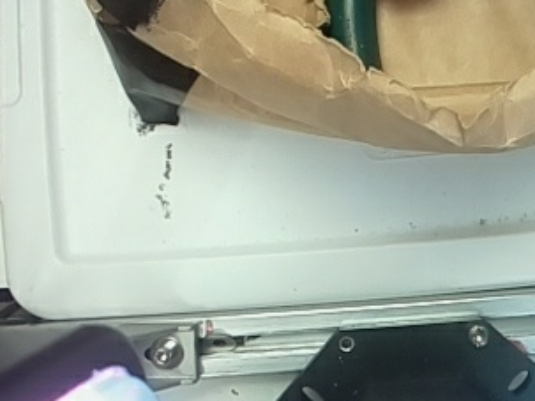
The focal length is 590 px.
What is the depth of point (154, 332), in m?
0.266
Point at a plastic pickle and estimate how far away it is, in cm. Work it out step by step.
Position in the image: (355, 13)
Endpoints: (330, 16), (377, 14)
Size in the image = sqrt((377 - 330)**2 + (16 - 14)**2) = 47 px
True size ~ 2.1 cm
Depth = focal length * true size / size in the image = 590 * 2.1 / 47 = 26.4 cm
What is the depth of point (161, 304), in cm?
26.7
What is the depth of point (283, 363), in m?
0.265
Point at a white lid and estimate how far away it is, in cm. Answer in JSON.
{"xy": [408, 211], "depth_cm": 26.5}
